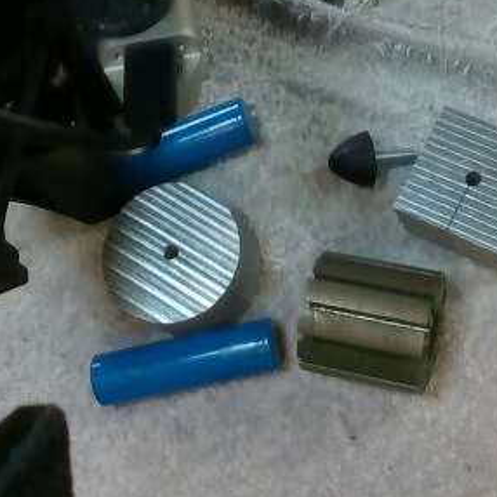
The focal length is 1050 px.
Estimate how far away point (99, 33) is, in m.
0.258
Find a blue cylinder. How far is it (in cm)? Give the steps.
Location: (219, 355)
Edges: (90, 383), (277, 342)
Size in the image = √((277 − 90)² + (383 − 342)²) = 191 px
Real size ≈ 6.5 cm
Depth = focal length × real size / size in the image = 1050 × 6.5 / 191 = 35.7 cm
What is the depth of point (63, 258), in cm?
39.2
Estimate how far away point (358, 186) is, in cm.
37.6
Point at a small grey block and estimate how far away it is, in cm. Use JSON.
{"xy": [473, 192], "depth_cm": 33.9}
